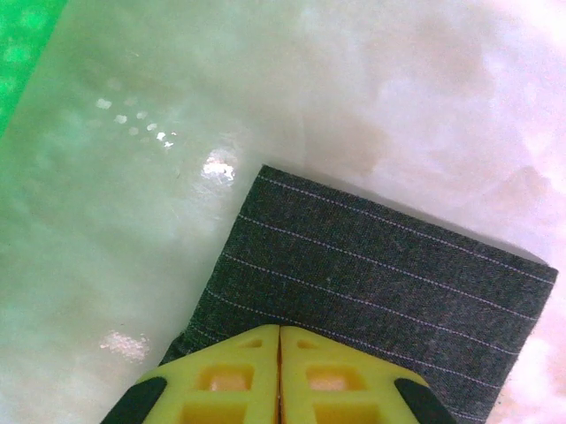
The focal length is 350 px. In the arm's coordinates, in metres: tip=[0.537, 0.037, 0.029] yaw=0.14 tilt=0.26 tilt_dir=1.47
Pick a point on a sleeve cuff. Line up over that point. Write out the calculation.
Sleeve cuff: pixel (379, 274)
Spot straight below the gripper: (277, 319)
Gap right in the image ≈ 0.028 m
Gap up in the image ≈ 0.016 m
Image right, in the arm's axes = (cos(yaw), sin(yaw)) = (cos(0.14), sin(0.14)) = (0.990, 0.140)
Image up, in the arm's axes = (-sin(yaw), cos(yaw)) = (-0.140, 0.990)
Move = gap right × image right + gap up × image up = 0.028 × (0.990, 0.140) + 0.016 × (-0.140, 0.990) = (0.025, 0.020) m
Goal = tip + move = (0.537, 0.037) + (0.025, 0.020) = (0.562, 0.057) m
Length of the move = √(0.025² + 0.020²) = 0.032 m
Lined up already (within 0.02 m)? 0.032 ≥ 0.02, so no
